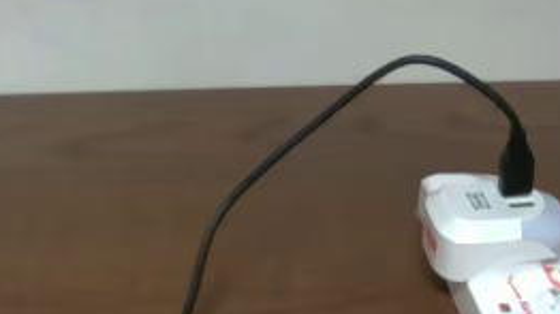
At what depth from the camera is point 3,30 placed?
59.4cm

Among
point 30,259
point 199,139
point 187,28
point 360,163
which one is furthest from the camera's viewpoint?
point 187,28

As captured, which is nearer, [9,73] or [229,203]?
[229,203]

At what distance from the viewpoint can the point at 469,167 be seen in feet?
1.629

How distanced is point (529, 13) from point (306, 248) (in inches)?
13.40

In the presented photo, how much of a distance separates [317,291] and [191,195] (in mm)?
129

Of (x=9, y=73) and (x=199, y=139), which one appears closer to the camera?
(x=199, y=139)

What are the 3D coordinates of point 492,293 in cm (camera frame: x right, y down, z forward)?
(10.5, 6.8, 33.5)

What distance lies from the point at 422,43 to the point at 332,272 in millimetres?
301

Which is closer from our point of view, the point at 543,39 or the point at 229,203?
the point at 229,203

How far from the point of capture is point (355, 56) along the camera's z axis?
2.049ft

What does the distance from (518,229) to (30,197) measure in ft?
1.025

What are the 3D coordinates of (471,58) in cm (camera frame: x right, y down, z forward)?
(17.6, -9.0, 63.2)

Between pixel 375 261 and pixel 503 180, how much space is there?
3.59 inches

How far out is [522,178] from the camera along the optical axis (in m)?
0.351

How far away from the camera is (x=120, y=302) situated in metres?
0.373

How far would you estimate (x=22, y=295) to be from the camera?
380 millimetres

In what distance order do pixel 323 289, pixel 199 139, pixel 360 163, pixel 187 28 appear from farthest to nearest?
pixel 187 28
pixel 199 139
pixel 360 163
pixel 323 289

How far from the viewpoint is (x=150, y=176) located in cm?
49.3

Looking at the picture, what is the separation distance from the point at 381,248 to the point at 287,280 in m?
0.064

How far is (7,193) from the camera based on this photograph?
47.4cm

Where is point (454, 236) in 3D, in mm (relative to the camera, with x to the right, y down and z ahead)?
(86, 39, 335)

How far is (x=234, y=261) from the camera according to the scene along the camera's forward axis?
40.5 centimetres
